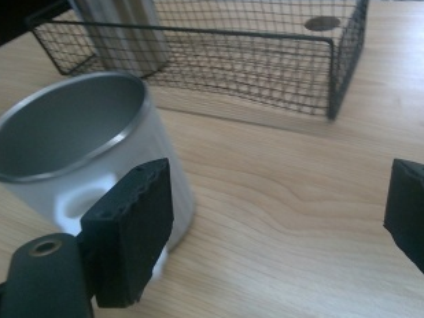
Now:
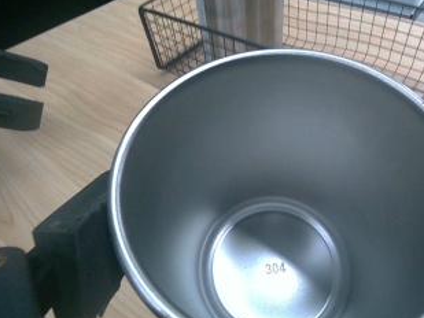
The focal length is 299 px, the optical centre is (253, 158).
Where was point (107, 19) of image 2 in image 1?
[18, 49]
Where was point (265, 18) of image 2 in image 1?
[133, 6]
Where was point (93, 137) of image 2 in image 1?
hidden
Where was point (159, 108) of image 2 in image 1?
moved
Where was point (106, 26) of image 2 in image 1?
[17, 55]
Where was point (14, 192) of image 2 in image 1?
out of view
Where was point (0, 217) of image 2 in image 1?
out of view
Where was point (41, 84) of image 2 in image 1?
out of view
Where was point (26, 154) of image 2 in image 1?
out of view
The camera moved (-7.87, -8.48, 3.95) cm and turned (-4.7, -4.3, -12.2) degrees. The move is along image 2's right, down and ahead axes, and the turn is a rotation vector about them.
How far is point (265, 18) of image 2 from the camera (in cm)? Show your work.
Match in image 1: (133, 6)
Lens distortion: small
Corrected for the turn = (133, 6) rotated by (4.7, 4.3, 12.2) degrees = (191, -43)
Shift in x = 191 - 265 = -74 px
Pixels from centre = 191 - 253 = -62 px
Depth = (focal length * move right - pixels from centre * move ahead) / shift = (299 * (-7.87) - (-62) * 3.95) / (-74) = (-2353.13 - (-244.9)) / (-74) = -2108.23 / (-74) = 28.5 cm
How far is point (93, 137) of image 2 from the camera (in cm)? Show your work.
Match in image 1: hidden, so can't triangulate
Estimated depth ≈ 30.5 cm
